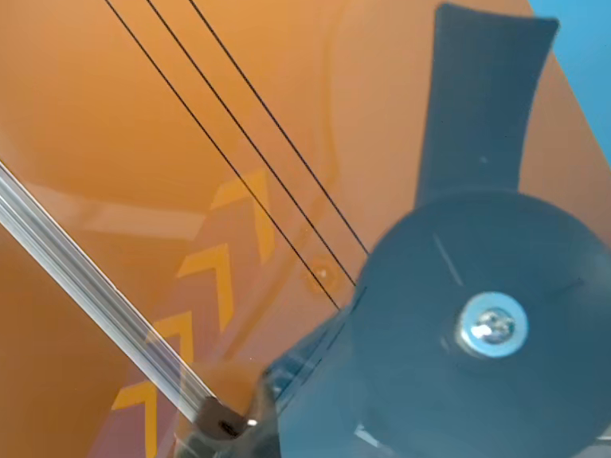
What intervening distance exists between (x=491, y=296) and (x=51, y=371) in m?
0.71

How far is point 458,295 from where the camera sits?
13.8 cm

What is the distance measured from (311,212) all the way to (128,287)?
0.34m

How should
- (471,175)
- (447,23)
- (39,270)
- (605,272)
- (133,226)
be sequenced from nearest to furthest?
1. (605,272)
2. (471,175)
3. (447,23)
4. (133,226)
5. (39,270)

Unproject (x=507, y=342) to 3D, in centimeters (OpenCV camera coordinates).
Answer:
(4.5, 2.5, 13.5)

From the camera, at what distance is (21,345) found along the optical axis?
67.5cm

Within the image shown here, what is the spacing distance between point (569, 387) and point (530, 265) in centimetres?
2.7

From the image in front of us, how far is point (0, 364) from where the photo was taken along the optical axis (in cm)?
64.5

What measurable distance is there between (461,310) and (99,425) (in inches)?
28.38

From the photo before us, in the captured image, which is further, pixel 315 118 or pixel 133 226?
pixel 133 226

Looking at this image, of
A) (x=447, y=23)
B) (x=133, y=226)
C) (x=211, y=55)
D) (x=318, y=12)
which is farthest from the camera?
(x=133, y=226)

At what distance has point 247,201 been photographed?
1.897 feet

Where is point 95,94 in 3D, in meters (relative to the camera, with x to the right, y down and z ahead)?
(-0.228, -0.134, 0.567)

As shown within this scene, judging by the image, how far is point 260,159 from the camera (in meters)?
0.54

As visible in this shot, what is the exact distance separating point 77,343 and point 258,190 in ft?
1.26

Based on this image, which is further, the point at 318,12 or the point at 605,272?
the point at 318,12

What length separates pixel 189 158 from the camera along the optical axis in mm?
572

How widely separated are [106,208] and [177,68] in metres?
0.23

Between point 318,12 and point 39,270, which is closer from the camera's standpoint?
point 318,12

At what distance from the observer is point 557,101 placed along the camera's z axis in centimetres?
43.1

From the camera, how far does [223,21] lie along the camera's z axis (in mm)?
475

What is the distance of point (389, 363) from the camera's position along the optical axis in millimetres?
135

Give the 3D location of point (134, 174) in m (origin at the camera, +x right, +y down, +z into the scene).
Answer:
(-0.202, -0.060, 0.614)
